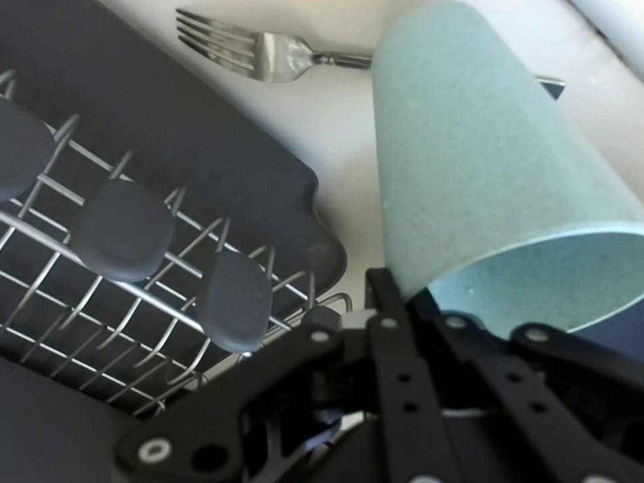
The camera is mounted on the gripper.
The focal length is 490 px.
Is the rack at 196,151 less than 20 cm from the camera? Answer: No.
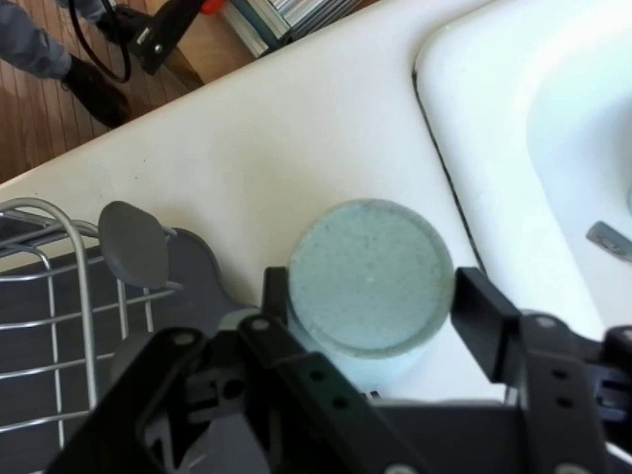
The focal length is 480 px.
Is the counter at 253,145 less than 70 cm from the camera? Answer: Yes.
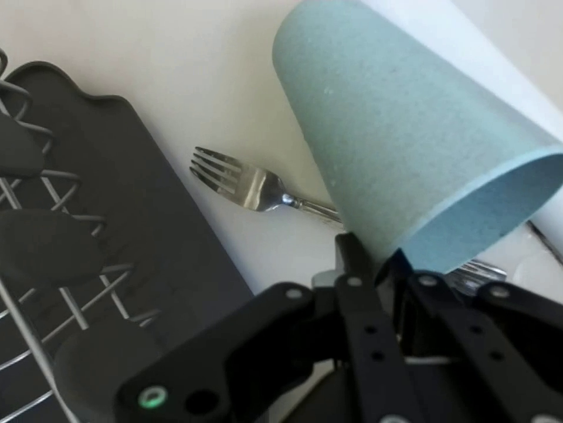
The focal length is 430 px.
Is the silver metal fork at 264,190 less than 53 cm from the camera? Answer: Yes.
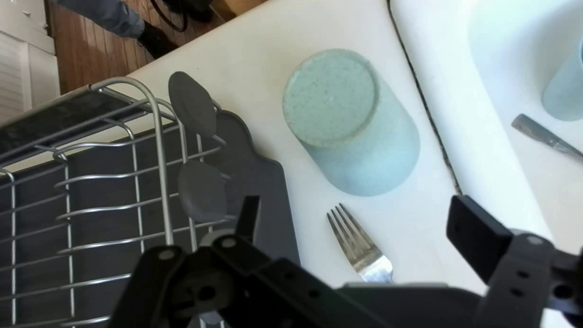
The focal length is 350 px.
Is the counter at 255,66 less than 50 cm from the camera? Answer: Yes.
